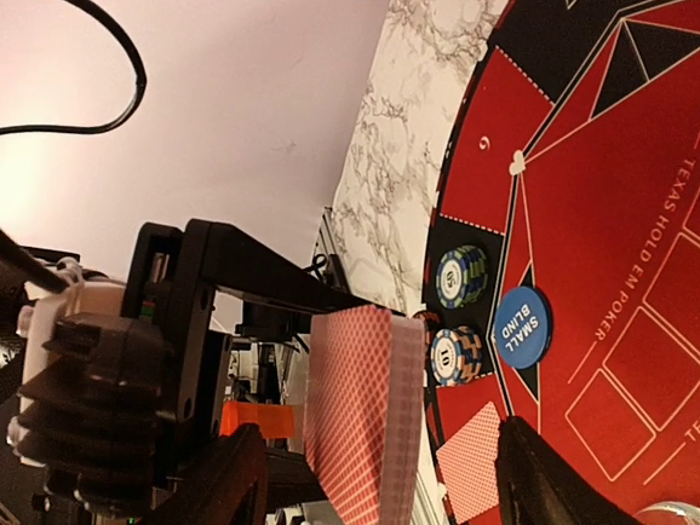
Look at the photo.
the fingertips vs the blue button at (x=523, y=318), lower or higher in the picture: lower
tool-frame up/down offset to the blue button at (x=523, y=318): 0.057 m down
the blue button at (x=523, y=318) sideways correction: 0.084 m right
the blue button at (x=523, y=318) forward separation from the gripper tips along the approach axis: 0.121 m
